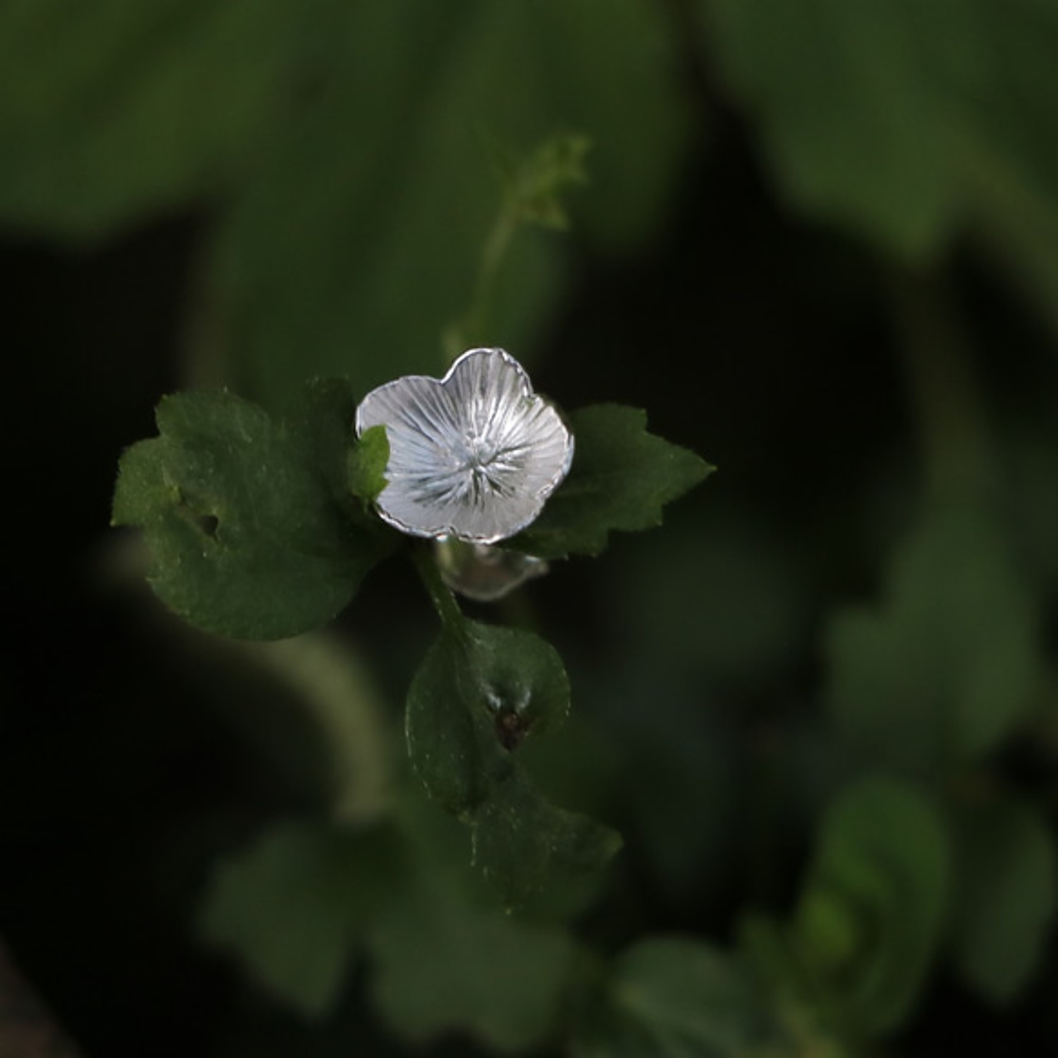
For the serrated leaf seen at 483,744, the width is 0.7 centimeters.
